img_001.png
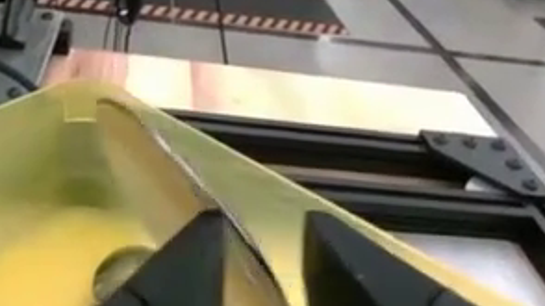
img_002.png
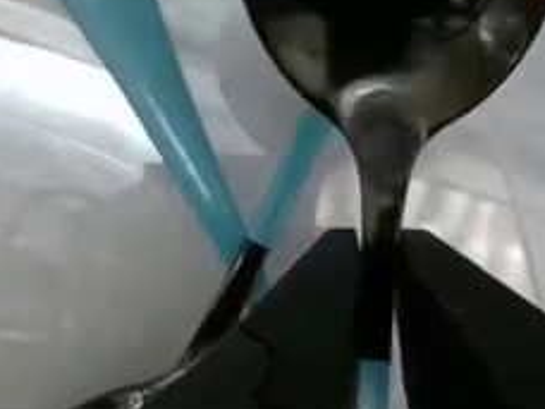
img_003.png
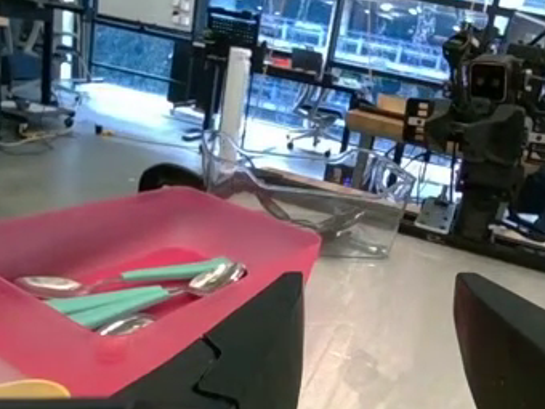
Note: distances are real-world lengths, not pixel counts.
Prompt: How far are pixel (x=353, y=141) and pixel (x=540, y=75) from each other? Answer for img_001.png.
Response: About 282.1 cm.

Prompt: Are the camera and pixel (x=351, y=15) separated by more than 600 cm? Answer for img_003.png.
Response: No.

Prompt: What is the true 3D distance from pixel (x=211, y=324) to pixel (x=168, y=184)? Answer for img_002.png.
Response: About 2.8 cm.

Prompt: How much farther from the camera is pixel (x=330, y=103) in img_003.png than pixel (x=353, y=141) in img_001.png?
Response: 348.7 cm.

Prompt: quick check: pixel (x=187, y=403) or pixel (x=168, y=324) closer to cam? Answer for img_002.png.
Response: Pixel (x=187, y=403).

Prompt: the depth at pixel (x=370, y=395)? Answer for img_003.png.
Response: About 39.0 cm.

